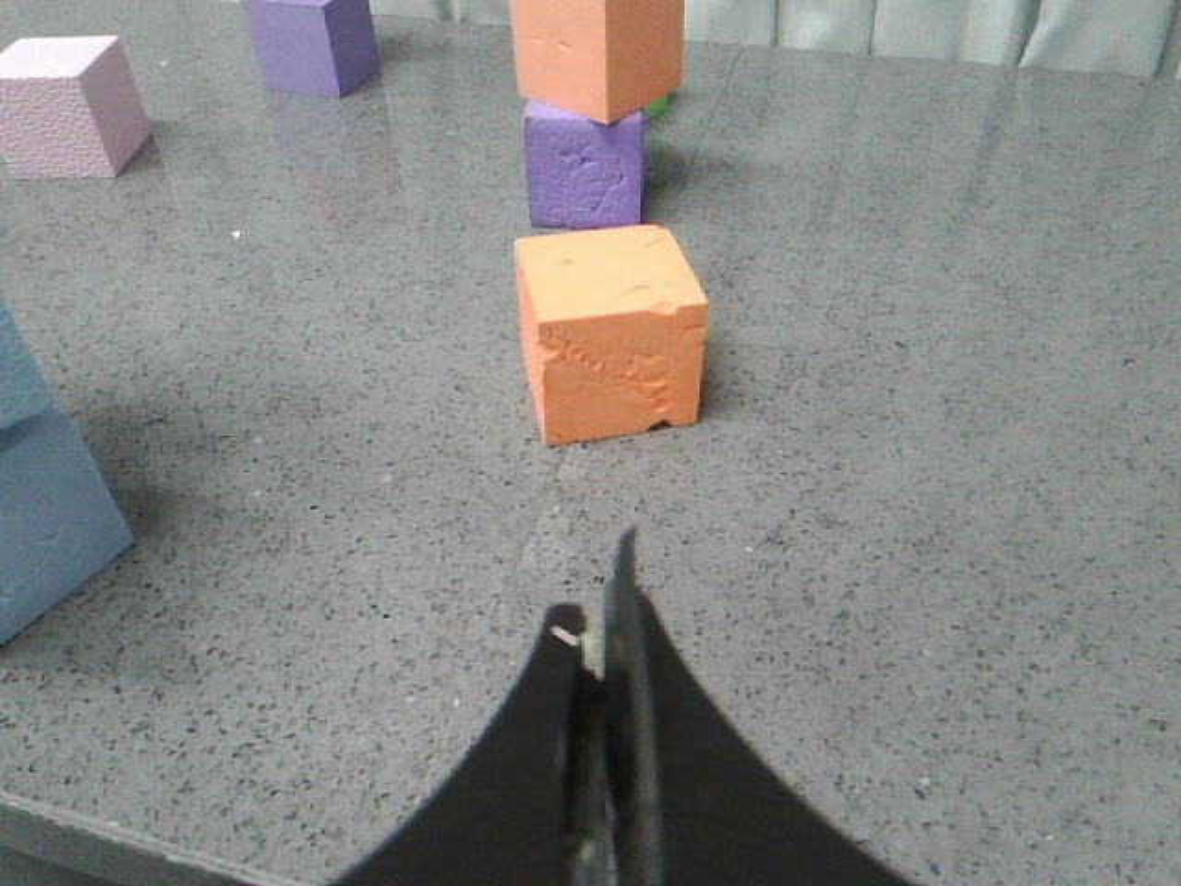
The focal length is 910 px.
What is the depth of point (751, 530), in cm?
32.3
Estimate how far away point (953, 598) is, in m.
0.299
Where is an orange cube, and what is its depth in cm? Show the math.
Location: (600, 59)
Endpoints: (515, 61), (681, 61)
Size in pixels = 681 - 515 = 166 px
Actual size ≈ 8.2 cm
Depth = focal length * actual size / size in pixels = 910 * 8.2 / 166 = 45.0 cm
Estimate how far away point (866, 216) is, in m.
0.490
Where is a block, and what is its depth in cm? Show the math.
Location: (613, 299)
Endpoints: (604, 228), (626, 432)
Size in pixels = sqrt((626 - 604)^2 + (432 - 228)^2) = 205 px
Actual size ≈ 8.1 cm
Depth = focal length * actual size / size in pixels = 910 * 8.1 / 205 = 36.0 cm
